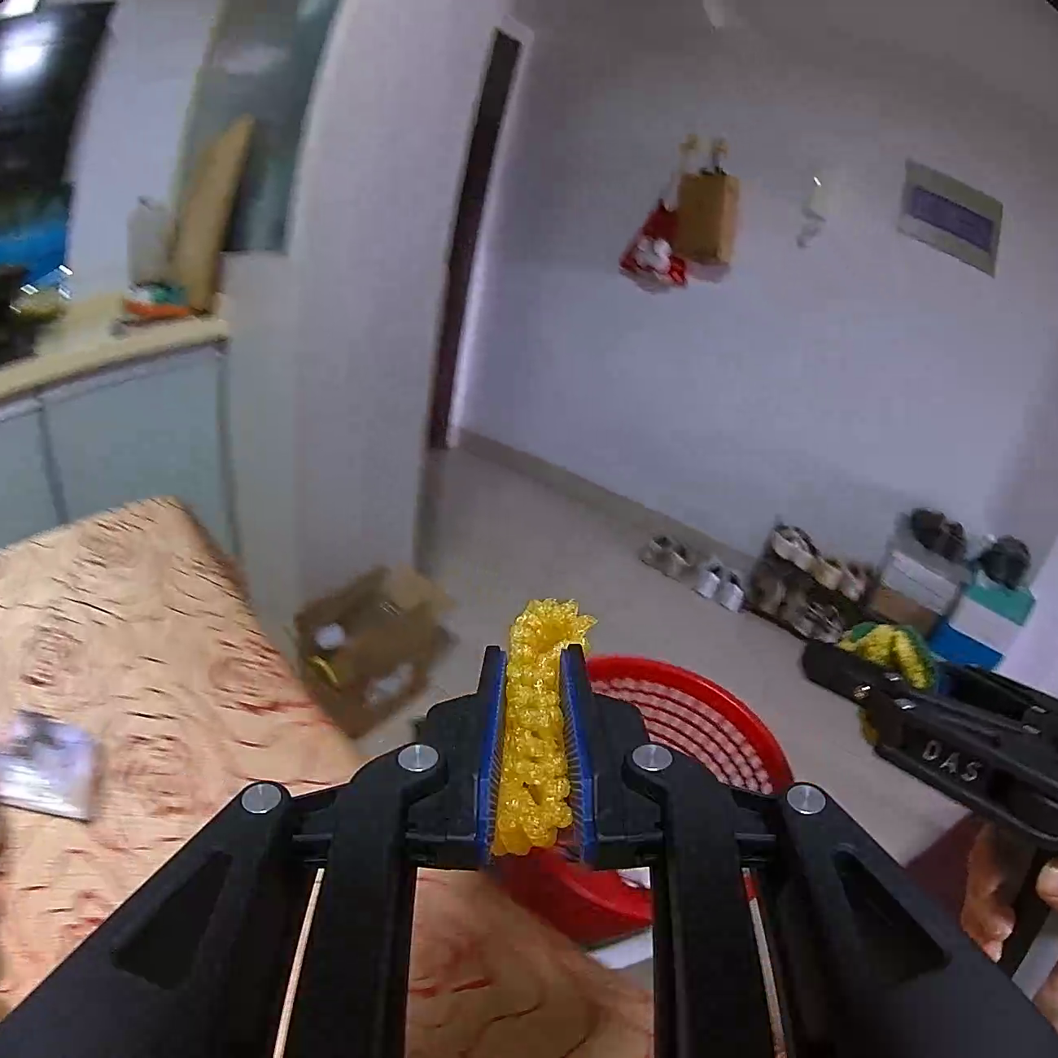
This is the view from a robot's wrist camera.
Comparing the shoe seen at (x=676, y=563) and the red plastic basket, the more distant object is the shoe.
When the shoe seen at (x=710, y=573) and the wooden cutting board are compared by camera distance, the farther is the shoe.
